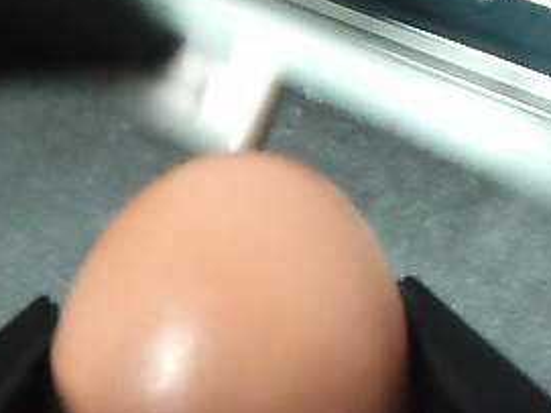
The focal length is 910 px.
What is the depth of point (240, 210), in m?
0.098
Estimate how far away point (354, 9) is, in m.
0.393
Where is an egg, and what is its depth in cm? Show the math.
Pixel: (230, 348)
Edge pixels: (51, 367), (405, 373)
Apparent size = √((405 − 51)² + (373 − 367)²) = 354 px
True size ≈ 3.7 cm
Depth = focal length × true size / apparent size = 910 × 3.7 / 354 = 9.5 cm
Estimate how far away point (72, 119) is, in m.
0.442
